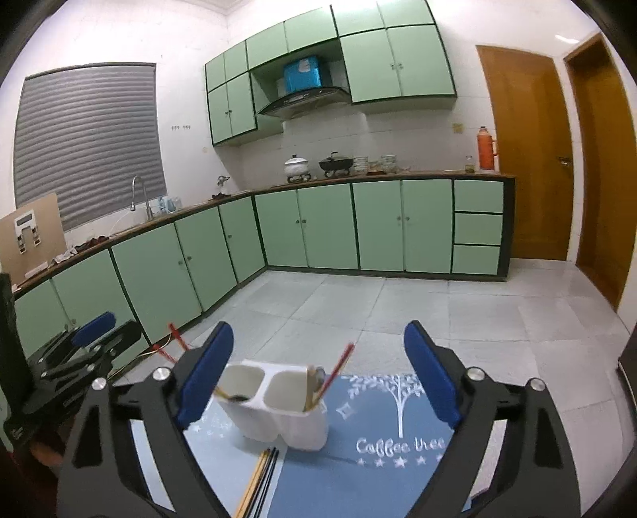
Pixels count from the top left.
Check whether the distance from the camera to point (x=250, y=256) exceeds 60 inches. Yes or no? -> yes
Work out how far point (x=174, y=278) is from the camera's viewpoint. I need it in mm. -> Maybe 1414 millimeters.
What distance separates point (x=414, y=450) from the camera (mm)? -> It's 252 millimeters away.
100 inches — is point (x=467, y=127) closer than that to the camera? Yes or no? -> yes
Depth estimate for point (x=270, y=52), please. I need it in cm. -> Somewhere near 155.7 centimeters.
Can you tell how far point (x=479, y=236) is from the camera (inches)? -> Roughly 56.4 inches.
